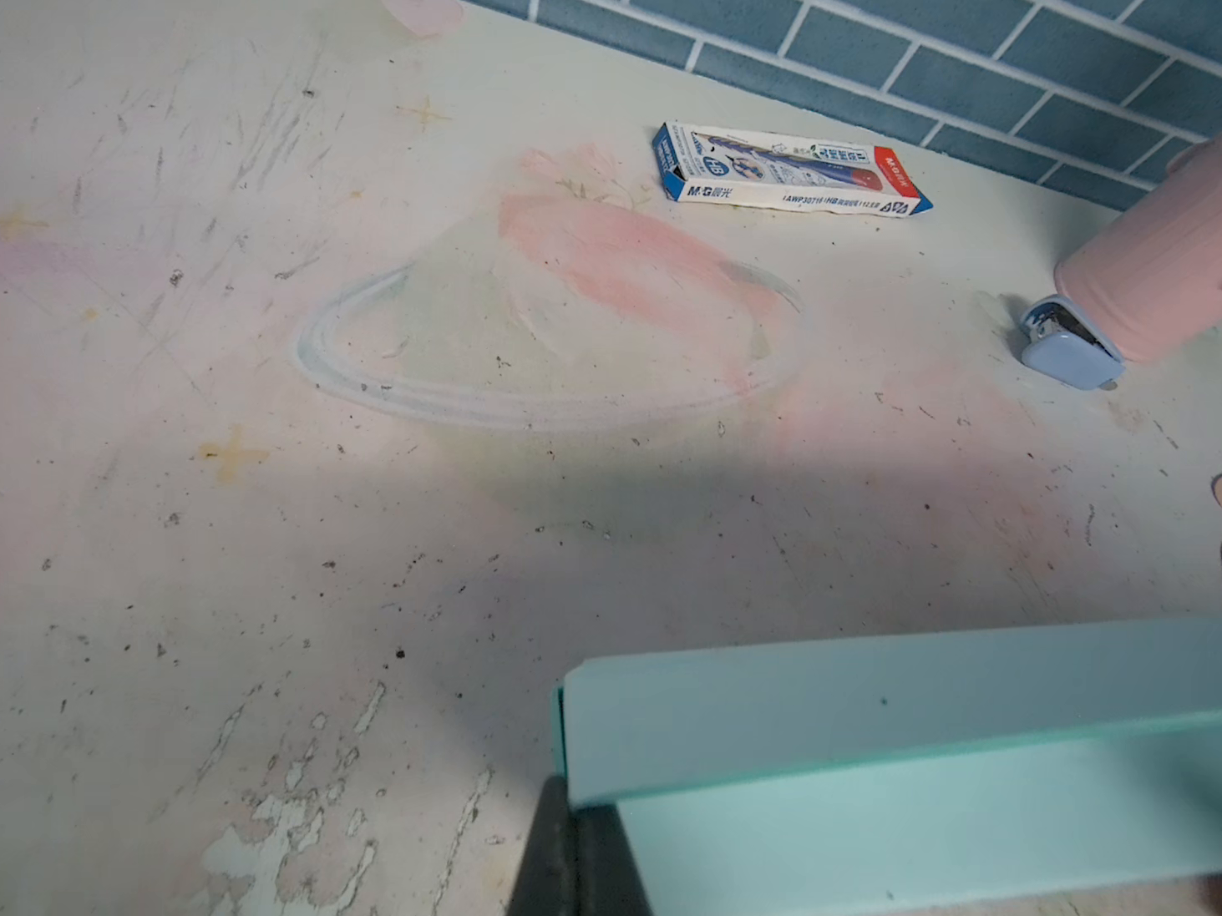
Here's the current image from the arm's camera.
Question: To pick up the small blue sharpener, how wide is it across?
A. 19.5 cm
B. 2.0 cm
C. 4.3 cm
D. 9.2 cm
Answer: C.

Question: Range to the box?
A. 11.7 cm
B. 6.8 cm
C. 20.2 cm
D. 34.8 cm
Answer: D.

